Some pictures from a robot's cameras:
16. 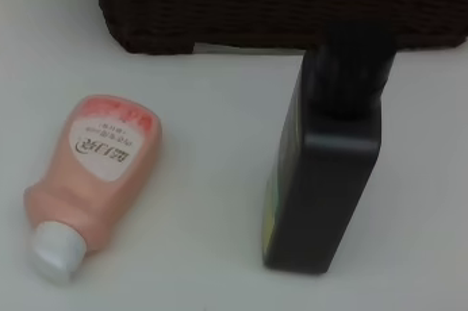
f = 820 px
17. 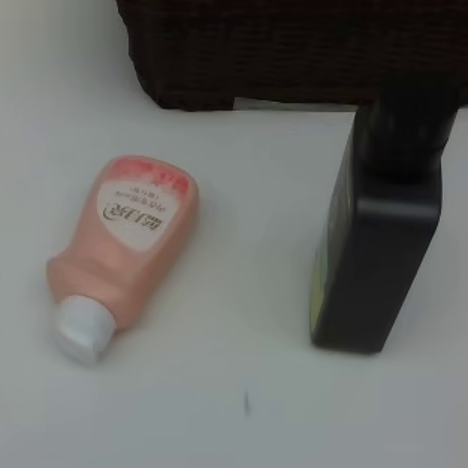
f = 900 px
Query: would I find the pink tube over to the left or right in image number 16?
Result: left
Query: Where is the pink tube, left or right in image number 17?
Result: left
